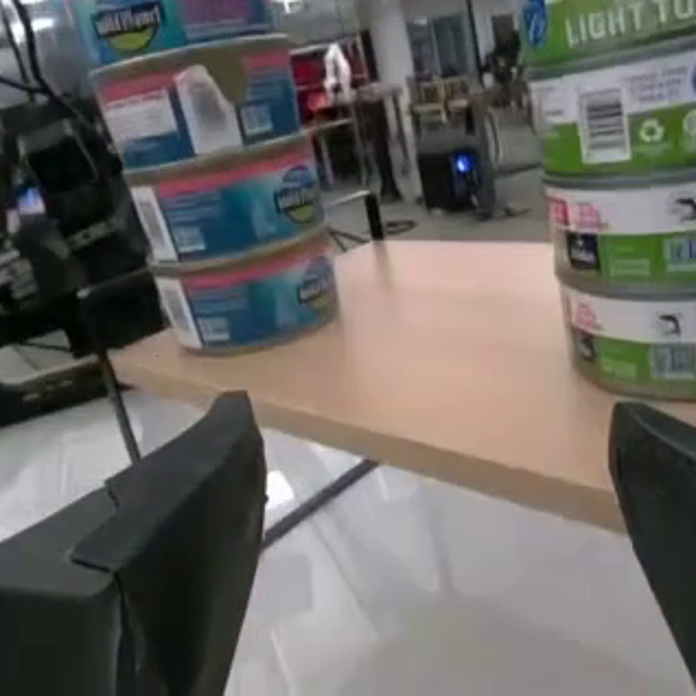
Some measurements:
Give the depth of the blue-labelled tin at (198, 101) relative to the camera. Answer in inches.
approximately 10.9 in

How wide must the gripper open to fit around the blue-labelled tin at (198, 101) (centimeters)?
approximately 4.0 cm

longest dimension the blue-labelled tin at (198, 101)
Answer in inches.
approximately 3.1 in

